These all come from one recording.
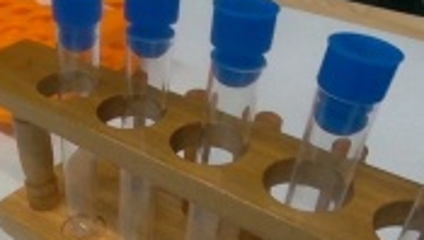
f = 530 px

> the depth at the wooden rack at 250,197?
Around 134 millimeters.
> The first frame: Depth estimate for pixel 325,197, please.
Around 133 millimeters.
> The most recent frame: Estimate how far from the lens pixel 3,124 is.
Around 313 millimeters.
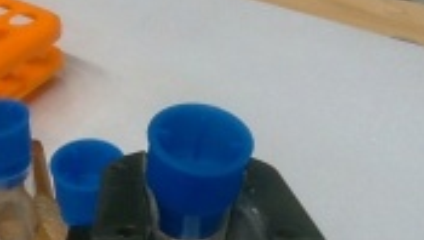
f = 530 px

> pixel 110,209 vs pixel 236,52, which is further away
Pixel 236,52.
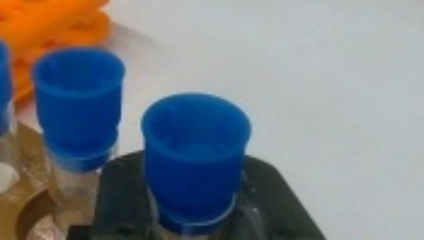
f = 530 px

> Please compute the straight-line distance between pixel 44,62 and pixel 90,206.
Around 27 millimeters.
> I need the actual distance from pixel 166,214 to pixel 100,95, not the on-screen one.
Around 25 millimeters.
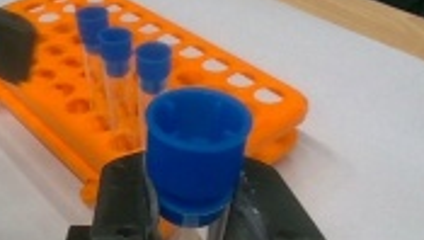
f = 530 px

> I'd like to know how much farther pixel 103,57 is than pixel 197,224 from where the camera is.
Around 168 millimeters.
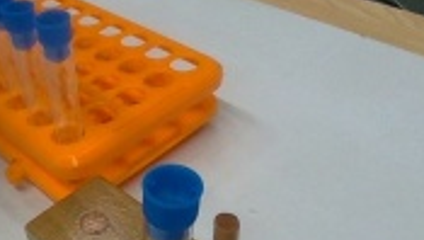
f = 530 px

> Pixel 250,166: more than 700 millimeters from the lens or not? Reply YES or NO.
NO.
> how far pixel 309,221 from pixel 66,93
Around 145 millimeters.
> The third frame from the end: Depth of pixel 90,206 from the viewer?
Around 89 millimeters.
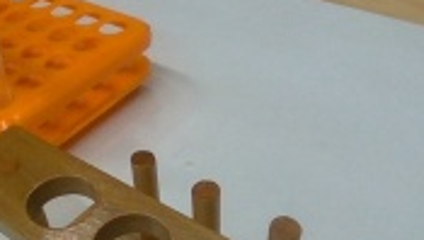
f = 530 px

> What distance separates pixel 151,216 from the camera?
Around 155 millimeters.
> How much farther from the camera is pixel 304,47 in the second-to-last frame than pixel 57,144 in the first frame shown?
136 millimeters.
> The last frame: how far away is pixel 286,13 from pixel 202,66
Around 93 millimeters.
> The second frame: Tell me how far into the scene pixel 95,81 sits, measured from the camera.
Around 348 millimeters.
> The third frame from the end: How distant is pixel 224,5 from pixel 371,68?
Around 154 millimeters.
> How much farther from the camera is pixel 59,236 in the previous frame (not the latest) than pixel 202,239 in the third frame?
95 millimeters.
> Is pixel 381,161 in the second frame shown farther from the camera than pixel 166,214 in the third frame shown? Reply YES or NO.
YES.
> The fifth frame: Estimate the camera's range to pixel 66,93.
Around 249 millimeters.
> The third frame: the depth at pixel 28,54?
Around 258 millimeters.
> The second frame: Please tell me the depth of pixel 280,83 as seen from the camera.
Around 351 millimeters.
